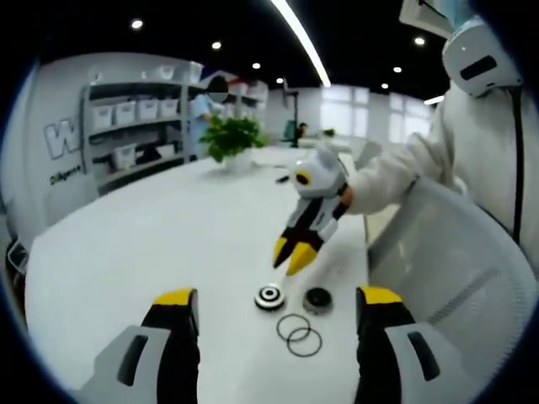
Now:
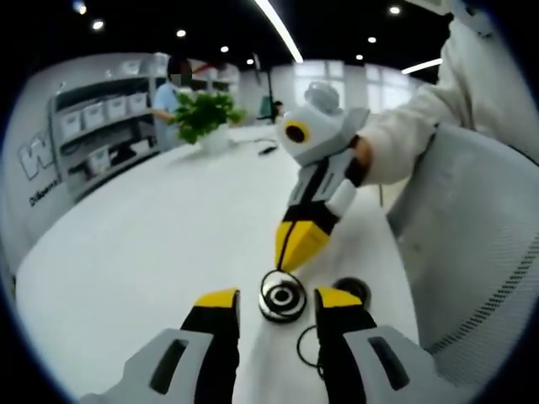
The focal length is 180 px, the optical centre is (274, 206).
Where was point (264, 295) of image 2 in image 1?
[259, 290]
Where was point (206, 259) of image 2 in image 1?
[223, 263]
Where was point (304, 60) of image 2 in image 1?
[332, 84]
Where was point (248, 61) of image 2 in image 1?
[278, 80]
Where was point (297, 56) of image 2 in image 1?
[325, 81]
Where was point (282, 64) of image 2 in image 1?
[310, 87]
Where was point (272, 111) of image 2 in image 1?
[295, 134]
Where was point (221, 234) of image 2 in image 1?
[236, 246]
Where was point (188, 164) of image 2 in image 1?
[212, 180]
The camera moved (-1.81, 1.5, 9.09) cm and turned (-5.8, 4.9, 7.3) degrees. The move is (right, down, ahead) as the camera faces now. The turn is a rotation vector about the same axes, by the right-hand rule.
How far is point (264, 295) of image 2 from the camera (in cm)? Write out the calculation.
Match in image 1: (259, 290)
Lens distortion: too large to triangulate
Estimated depth ≈ 14.8 cm
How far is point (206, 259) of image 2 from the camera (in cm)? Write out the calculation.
Match in image 1: (223, 263)
Lens distortion: small
Without the rotation = (223, 263) rotated by (5.8, -4.9, -7.3) degrees = (214, 252)
Shift in x = 214 - 206 = 8 px, too small to triangulate
Estimated depth ≈ 21.6 cm
